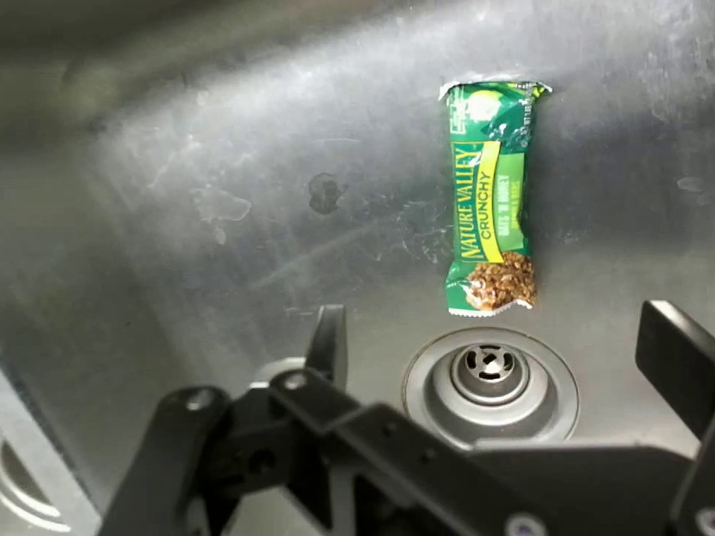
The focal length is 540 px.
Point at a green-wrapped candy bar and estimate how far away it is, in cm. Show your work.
Position in the image: (489, 284)
Endpoints: (497, 312), (499, 82)
Span in pixels = sqrt((499 - 497)^2 + (312 - 82)^2) = 230 px
Actual span: about 12.5 cm
Depth = focal length * actual span / span in pixels = 540 * 12.5 / 230 = 29.3 cm
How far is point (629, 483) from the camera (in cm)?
8.5
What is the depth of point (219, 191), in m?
0.324
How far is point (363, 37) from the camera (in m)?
0.277
